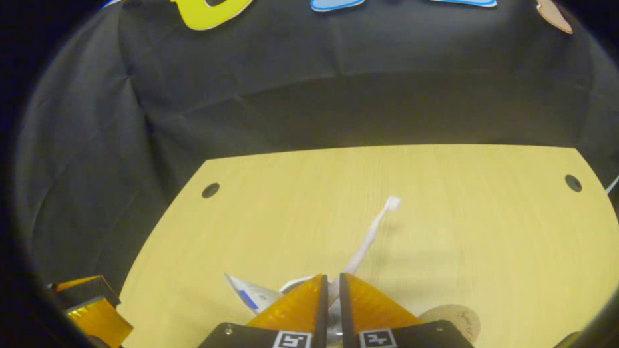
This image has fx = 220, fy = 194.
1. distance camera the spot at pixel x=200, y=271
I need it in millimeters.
277 mm
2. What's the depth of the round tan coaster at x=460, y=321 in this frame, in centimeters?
12.8 cm
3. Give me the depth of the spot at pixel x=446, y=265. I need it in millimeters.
190 mm
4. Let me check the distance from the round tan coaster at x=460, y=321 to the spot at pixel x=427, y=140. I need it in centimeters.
40.2 cm
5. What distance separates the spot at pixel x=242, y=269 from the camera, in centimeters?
26.6 cm
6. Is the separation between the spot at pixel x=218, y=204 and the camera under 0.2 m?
nope
